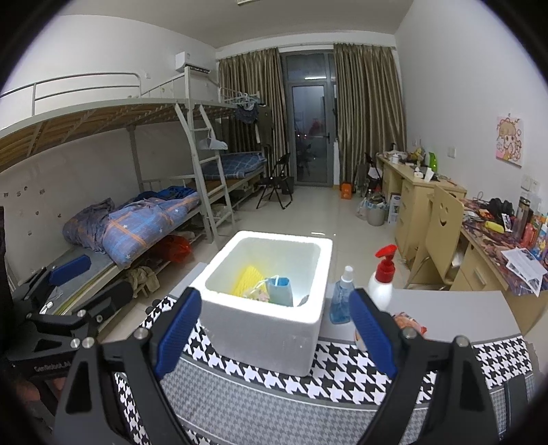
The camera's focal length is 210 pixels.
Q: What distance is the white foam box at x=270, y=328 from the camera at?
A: 8.9 in
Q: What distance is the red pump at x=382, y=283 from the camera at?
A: 10.2 in
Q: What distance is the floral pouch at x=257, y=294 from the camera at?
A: 13.7 in
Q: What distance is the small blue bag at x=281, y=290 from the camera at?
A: 13.2 in
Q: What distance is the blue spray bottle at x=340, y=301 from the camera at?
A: 13.8 in
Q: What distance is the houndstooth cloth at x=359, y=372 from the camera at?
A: 10.6 in
